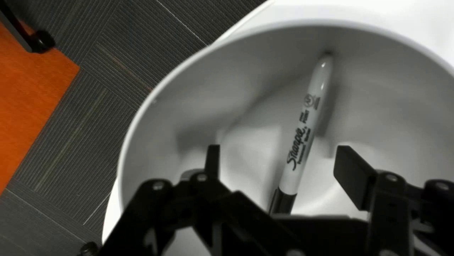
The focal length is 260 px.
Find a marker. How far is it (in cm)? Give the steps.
Pixel: (286, 192)
Opposite edges: (293, 131), (313, 138)
Span in pixels = sqrt((313 - 293)**2 + (138 - 131)**2) = 21 px
Real span ~ 1.2 cm
Depth = focal length * real span / span in pixels = 260 * 1.2 / 21 = 14.9 cm
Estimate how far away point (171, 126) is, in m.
0.14
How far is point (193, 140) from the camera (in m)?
0.16
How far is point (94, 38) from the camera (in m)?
0.91
